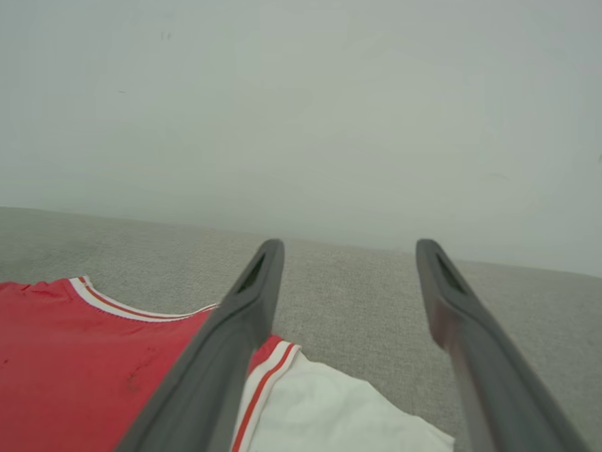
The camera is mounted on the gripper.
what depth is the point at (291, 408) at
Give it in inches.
about 8.4 in
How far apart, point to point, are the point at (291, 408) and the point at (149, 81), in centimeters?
about 58.9 cm
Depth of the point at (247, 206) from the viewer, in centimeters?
about 65.0 cm
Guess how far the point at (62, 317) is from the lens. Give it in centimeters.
about 29.5 cm
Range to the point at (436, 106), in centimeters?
about 48.9 cm
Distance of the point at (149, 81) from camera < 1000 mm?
yep
